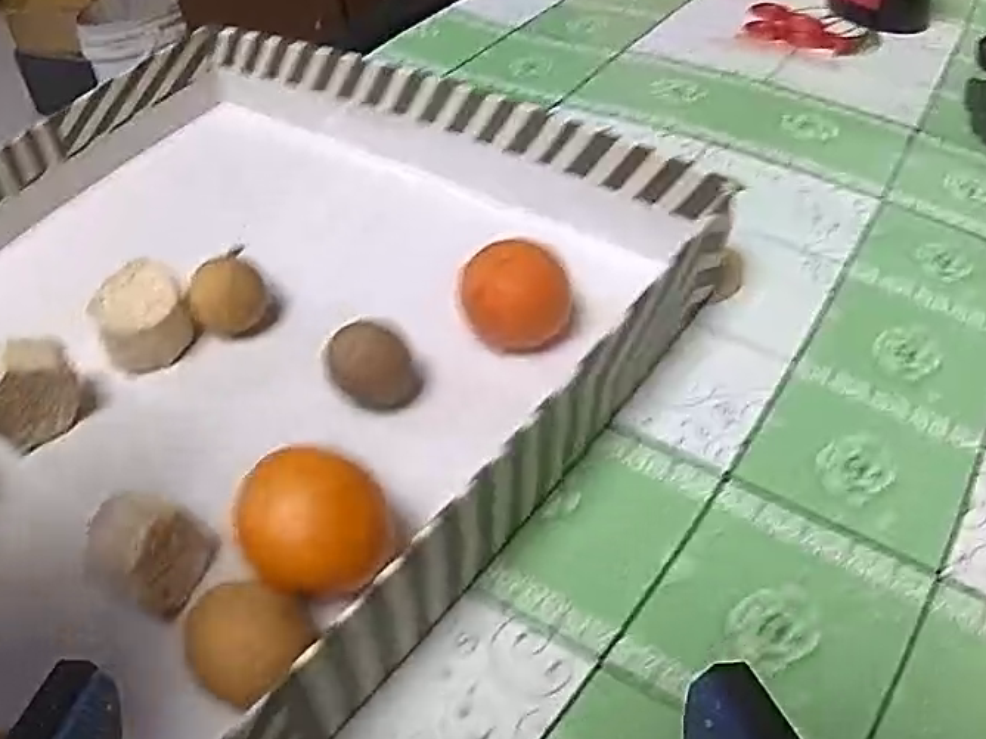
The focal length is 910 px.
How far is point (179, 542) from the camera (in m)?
0.197
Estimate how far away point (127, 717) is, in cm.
18.4
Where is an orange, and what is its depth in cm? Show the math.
Pixel: (312, 519)
Edge pixels: (236, 532), (389, 510)
Apparent size = √((389 - 236)² + (532 - 510)²) = 155 px
Physical size ≈ 3.2 cm
Distance from the camera = focal length · physical size / apparent size = 910 · 3.2 / 155 = 18.8 cm
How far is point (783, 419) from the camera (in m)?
0.218
